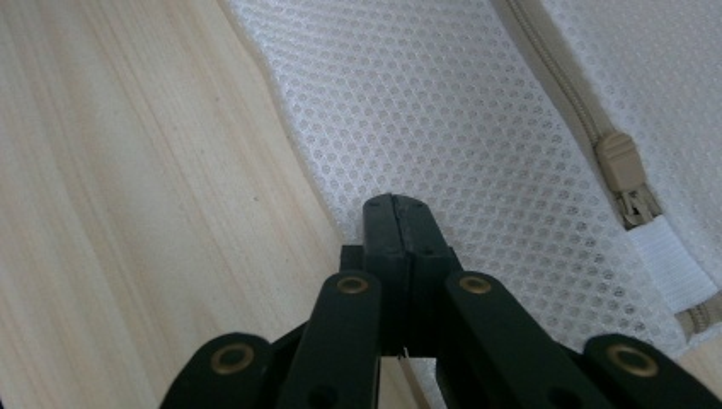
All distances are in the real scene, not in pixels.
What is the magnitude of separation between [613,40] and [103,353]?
188 millimetres

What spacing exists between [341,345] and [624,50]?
0.13 metres

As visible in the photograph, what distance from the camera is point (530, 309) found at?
96mm

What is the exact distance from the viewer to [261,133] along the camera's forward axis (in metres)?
0.12

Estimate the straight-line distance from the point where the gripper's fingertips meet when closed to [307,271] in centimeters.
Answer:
2.9

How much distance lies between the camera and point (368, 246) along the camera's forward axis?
2.85 inches

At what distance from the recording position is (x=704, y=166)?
0.11 meters

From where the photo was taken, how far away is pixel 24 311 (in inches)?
4.51

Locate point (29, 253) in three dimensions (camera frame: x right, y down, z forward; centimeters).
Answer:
(-10.5, 1.6, 11.7)

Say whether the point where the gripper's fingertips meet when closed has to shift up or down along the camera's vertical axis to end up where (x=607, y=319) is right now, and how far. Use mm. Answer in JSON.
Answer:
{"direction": "down", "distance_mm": 23}

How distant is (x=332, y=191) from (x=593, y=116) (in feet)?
0.27

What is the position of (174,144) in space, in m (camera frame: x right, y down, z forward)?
(-0.060, -0.019, 0.119)

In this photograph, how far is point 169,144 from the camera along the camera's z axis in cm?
11.9

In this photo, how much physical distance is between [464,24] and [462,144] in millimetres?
35

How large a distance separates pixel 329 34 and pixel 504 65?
0.166ft

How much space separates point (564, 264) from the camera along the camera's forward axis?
0.315ft

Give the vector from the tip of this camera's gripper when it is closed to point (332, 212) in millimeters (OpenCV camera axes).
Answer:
(-17, -4, 2)

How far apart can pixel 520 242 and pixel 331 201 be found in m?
0.06

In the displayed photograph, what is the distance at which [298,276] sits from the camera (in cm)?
11.3

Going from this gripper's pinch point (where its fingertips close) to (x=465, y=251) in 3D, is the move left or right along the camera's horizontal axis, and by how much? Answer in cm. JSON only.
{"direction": "right", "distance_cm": 1.9}

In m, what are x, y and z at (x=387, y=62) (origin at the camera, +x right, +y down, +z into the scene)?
(0.008, -0.040, 0.105)

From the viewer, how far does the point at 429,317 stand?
7.1cm
